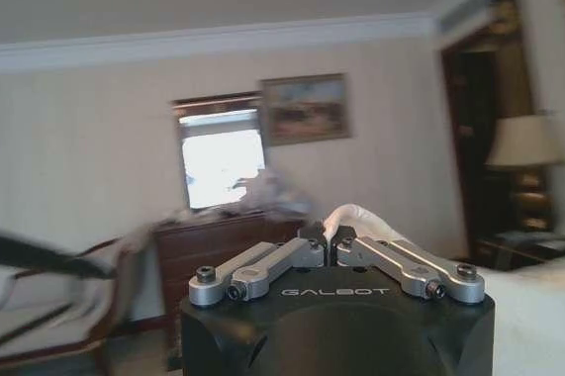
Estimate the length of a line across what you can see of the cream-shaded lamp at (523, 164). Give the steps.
Physical size ≈ 62.9 cm
Endpoints: (517, 208), (532, 115)
Apparent size = √((532 − 517)² + (208 − 115)²) = 94 px
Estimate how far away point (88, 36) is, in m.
3.201
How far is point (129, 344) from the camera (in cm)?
297.0
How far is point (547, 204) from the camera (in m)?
2.416
